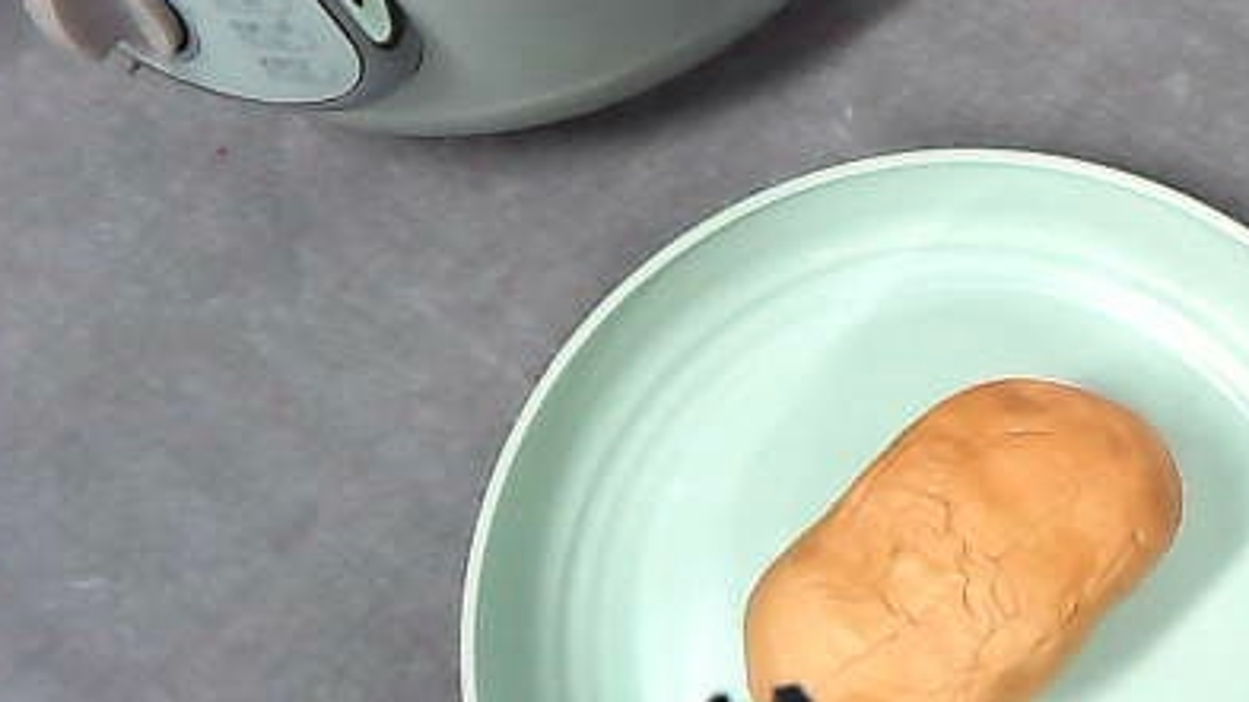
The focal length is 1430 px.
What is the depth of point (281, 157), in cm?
38.6
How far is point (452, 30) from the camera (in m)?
0.30
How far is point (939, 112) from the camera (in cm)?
35.0
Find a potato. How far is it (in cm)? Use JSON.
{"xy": [967, 560], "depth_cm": 25.5}
